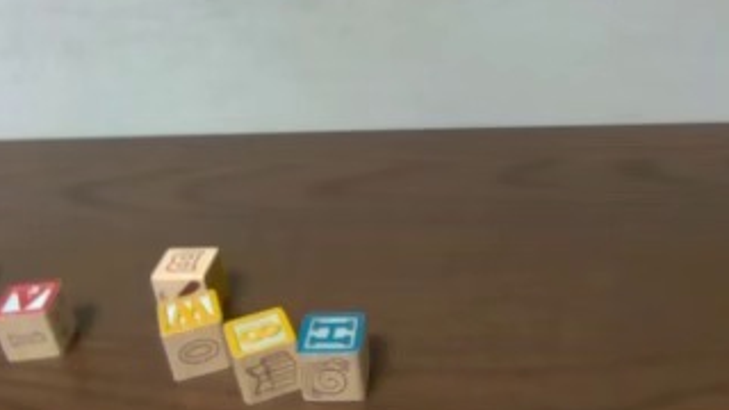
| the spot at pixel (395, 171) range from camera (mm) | 541 |
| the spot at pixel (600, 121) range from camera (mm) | 571 |
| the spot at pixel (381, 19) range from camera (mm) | 566 |
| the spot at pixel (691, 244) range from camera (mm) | 420 |
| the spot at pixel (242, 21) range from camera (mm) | 588 |
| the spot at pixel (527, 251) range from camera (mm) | 432 |
